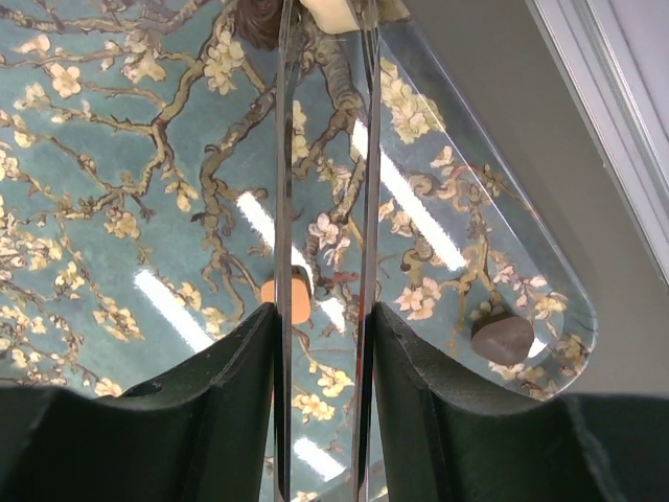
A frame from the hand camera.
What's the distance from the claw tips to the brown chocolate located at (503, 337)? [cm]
12.0

